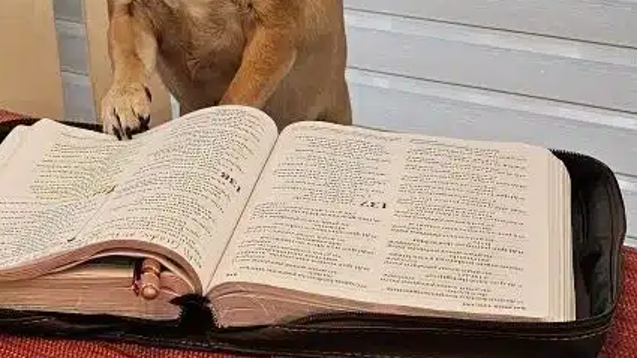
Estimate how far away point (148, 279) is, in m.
0.794
